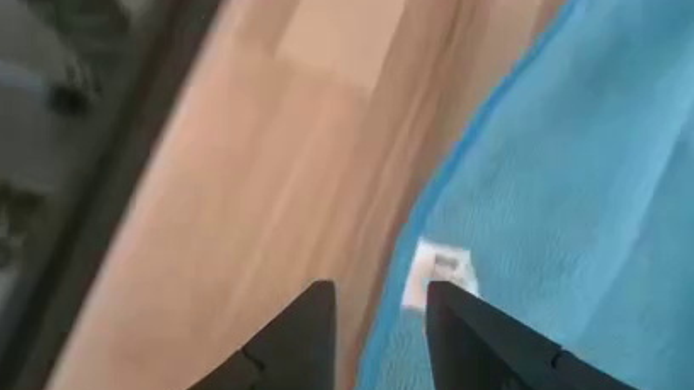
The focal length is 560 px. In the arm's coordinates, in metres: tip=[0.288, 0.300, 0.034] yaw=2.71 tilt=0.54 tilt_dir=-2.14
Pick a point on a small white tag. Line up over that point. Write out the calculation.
Small white tag: pixel (441, 261)
Spot straight below the gripper: (351, 303)
Gap right in the image ≈ 0.026 m
Gap up in the image ≈ 0.012 m
Image right, in the arm's axes = (cos(yaw), sin(yaw)) = (cos(2.71), sin(2.71)) = (-0.908, 0.418)
Image up, in the arm's axes = (-sin(yaw), cos(yaw)) = (-0.418, -0.908)
Move = gap right × image right + gap up × image up = 0.026 × (-0.908, 0.418) + 0.012 × (-0.418, -0.908) = (-0.029, 0.000) m
Goal = tip + move = (0.288, 0.300) + (-0.029, 0.000) = (0.259, 0.300) m
Distance to move = √((-0.029)² + 0.000²) = 0.029 m
Lined up already (within 0.02 m)? 0.029 ≥ 0.02, so no
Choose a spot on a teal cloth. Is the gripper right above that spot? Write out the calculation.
Teal cloth: pixel (645, 193)
Spot straight below the gripper: (351, 303)
Gap right in the image ≈ 0.093 m
Gap up in the image ≈ 0.034 m
Image right, in the arm's axes = (cos(yaw), sin(yaw)) = (cos(2.71), sin(2.71)) = (-0.908, 0.418)
Image up, in the arm's axes = (-sin(yaw), cos(yaw)) = (-0.418, -0.908)
Move = gap right × image right + gap up × image up = 0.093 × (-0.908, 0.418) + 0.034 × (-0.418, -0.908) = (-0.099, 0.008) m
Goal = tip + move = (0.288, 0.300) + (-0.099, 0.008) = (0.189, 0.308) m
Distance to move = √((-0.099)² + 0.008²) = 0.099 m
Lined up (within 0.02 m)? 0.099 ≥ 0.02, so no
